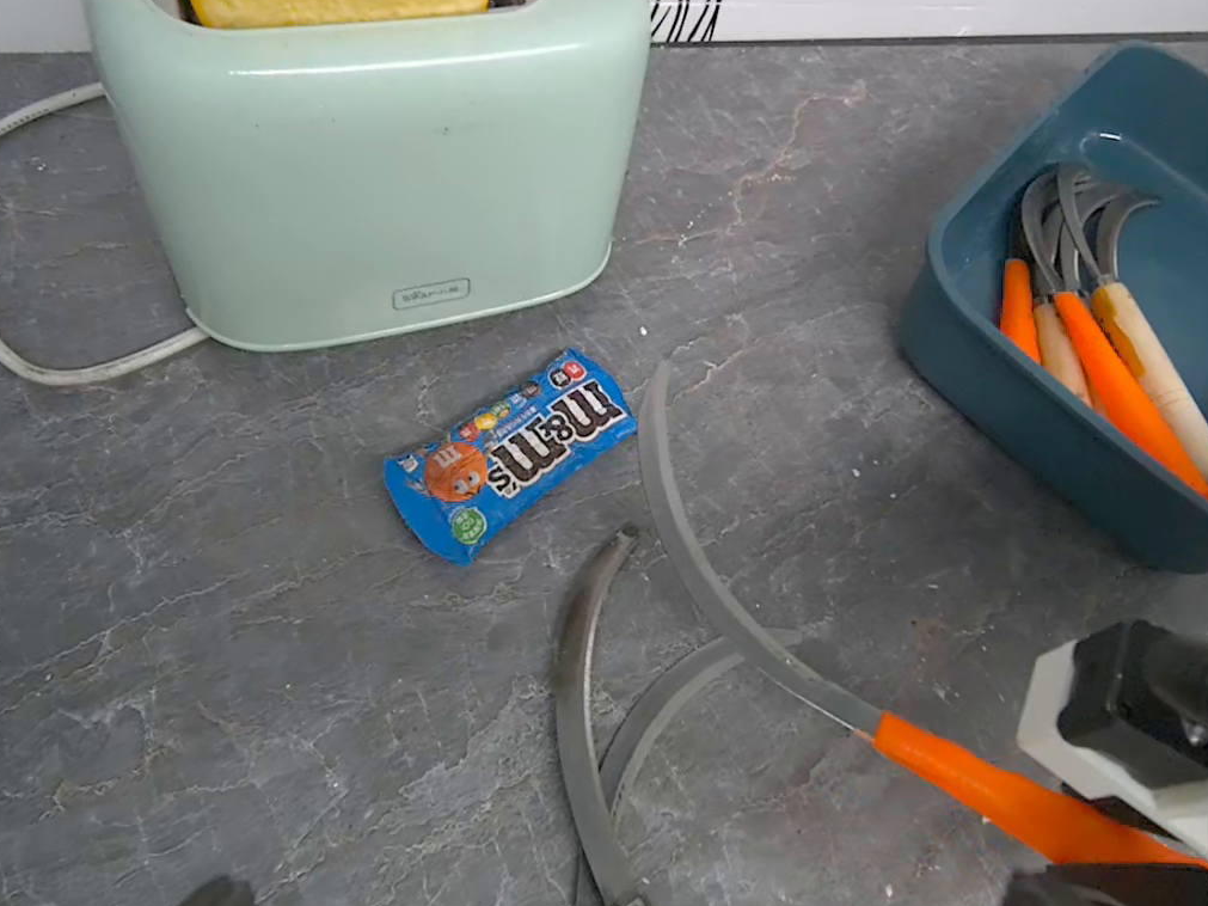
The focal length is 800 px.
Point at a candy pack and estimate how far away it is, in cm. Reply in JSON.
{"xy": [532, 439], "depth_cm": 40.2}
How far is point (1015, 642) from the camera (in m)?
0.42
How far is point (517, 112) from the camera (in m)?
0.33
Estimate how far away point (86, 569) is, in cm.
34.8
